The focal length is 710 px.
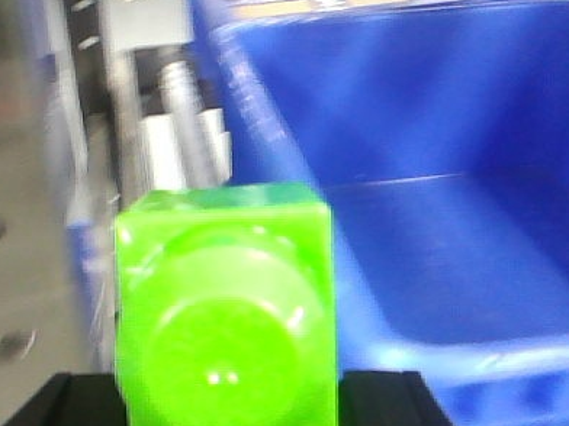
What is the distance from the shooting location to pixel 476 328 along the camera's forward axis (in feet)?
1.65

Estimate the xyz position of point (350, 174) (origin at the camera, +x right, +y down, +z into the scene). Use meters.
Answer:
(0.059, -0.034, 0.657)

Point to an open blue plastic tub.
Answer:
[531, 351]

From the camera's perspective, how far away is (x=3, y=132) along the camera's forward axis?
8.24 inches

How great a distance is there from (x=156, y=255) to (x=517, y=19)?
57.0 cm

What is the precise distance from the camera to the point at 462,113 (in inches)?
25.58

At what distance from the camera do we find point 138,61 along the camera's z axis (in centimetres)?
94.4

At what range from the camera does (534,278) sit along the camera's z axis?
548mm

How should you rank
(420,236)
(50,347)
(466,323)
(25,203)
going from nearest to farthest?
(25,203)
(50,347)
(466,323)
(420,236)

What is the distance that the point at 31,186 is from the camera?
0.723 feet

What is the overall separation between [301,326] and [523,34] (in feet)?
1.89

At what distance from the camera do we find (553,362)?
24.5cm

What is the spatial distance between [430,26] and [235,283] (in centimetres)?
53.9

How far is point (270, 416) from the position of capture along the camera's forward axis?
103 mm

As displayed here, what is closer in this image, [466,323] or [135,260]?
[135,260]

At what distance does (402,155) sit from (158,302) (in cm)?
57.7

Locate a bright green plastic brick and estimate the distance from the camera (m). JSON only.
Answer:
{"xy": [224, 336], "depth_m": 0.099}

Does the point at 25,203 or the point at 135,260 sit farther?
the point at 25,203

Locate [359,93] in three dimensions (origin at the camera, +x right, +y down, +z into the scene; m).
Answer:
(0.062, -0.101, 0.618)
